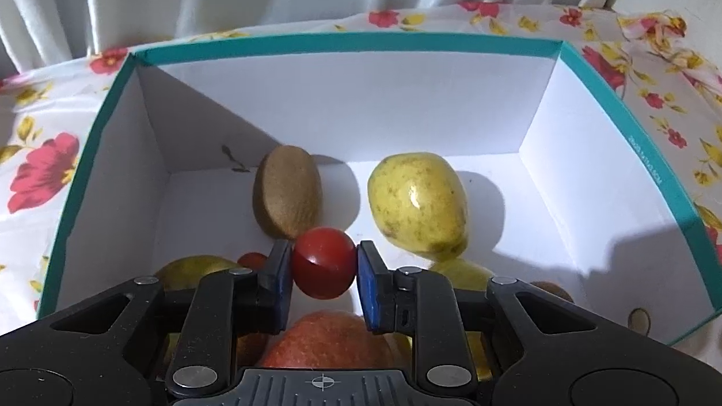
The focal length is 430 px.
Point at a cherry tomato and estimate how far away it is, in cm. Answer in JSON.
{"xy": [324, 270], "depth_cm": 13.5}
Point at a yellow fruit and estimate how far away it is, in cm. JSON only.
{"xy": [417, 204], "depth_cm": 22.7}
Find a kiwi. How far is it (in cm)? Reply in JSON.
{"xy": [287, 190], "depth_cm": 25.6}
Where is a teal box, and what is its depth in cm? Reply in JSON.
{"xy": [676, 194], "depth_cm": 16.2}
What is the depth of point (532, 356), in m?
0.062
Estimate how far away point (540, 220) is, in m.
0.281
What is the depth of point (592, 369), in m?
0.054
